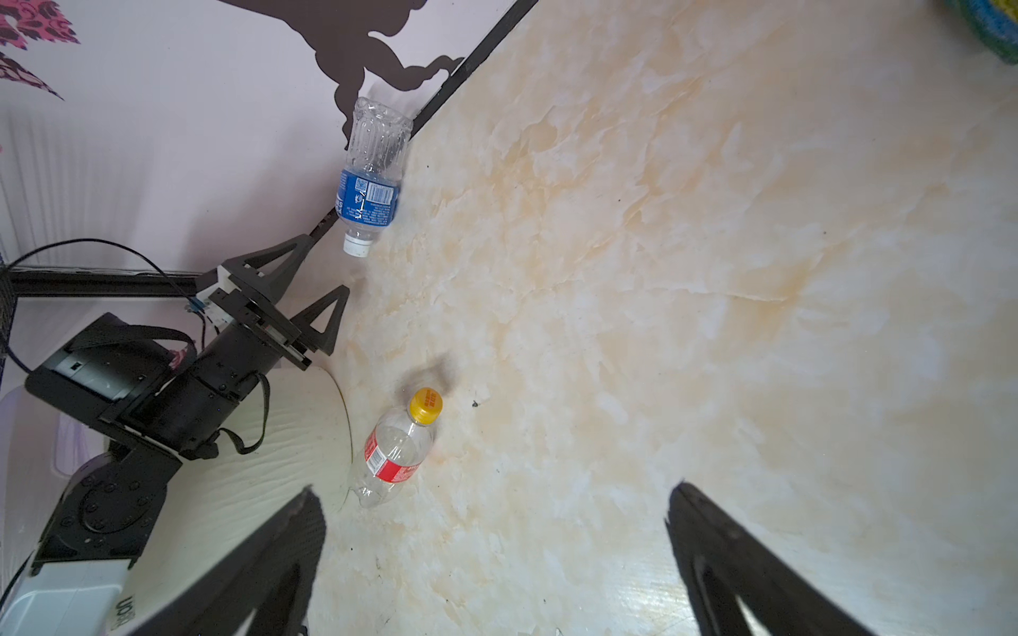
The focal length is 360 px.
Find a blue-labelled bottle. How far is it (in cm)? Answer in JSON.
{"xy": [379, 138], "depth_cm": 45.7}
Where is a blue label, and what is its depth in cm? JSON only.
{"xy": [366, 200], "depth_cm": 37.8}
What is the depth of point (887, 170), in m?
0.166
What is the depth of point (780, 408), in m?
0.192
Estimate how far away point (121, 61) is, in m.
0.323
